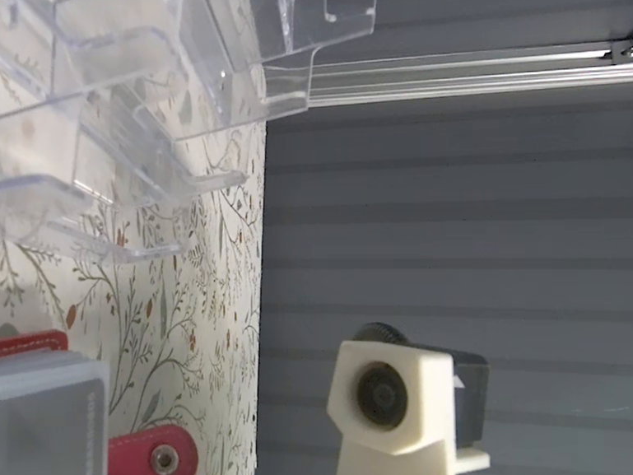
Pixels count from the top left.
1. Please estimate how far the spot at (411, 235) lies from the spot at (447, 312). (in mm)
98 mm.
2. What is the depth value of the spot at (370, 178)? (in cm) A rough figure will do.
78 cm.
